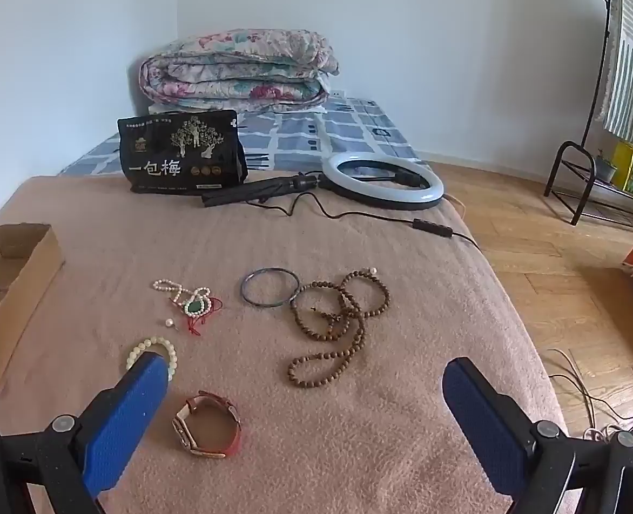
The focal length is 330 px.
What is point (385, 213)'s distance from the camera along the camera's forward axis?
0.563 meters

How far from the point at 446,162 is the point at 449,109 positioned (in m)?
0.309

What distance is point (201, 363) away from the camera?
0.300 meters

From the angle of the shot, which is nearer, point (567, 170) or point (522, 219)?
point (522, 219)

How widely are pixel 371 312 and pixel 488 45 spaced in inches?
68.38

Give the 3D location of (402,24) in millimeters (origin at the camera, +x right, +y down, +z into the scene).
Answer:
(431, -1135, 1301)

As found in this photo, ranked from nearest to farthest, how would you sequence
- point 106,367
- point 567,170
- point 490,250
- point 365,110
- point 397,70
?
point 106,367 < point 490,250 < point 365,110 < point 397,70 < point 567,170

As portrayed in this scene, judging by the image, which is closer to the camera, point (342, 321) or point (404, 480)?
point (404, 480)

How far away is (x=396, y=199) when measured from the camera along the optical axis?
56.2cm

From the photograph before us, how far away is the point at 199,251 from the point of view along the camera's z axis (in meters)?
0.440

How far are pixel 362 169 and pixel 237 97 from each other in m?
0.657

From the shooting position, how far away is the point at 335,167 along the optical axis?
2.074ft

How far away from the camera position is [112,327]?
31.7 centimetres

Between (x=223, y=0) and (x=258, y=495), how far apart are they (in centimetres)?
178.6

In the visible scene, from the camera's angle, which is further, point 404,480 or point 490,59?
point 490,59

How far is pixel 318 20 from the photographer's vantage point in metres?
1.301

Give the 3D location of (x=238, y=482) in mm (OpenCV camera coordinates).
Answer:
(-59, 177, 213)

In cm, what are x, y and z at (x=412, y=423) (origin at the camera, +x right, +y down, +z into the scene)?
(8.7, 14.9, 26.3)

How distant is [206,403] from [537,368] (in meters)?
0.370

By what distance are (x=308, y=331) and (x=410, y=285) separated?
0.508ft

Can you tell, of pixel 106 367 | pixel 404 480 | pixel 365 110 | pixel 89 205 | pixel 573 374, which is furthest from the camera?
pixel 365 110

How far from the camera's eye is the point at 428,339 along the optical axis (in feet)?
1.136

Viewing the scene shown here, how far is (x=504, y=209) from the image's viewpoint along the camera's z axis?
1.378 m
